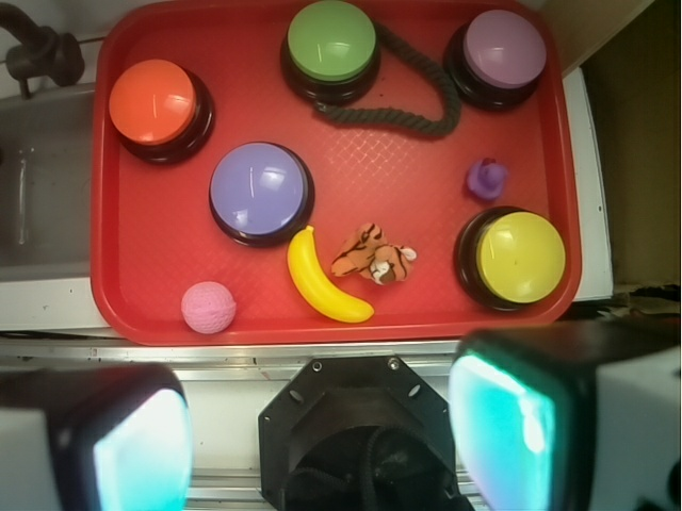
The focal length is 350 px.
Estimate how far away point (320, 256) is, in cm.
29.5
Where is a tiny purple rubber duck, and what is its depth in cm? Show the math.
Location: (486, 176)
Edges: (480, 198), (493, 159)
Apparent size = √((493 − 480)² + (198 − 159)²) = 41 px
Real size ≈ 3.3 cm
Distance = focal length × real size ÷ apparent size = 350 × 3.3 ÷ 41 = 28.2 cm
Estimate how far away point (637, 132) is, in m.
0.278
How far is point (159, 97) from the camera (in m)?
0.268
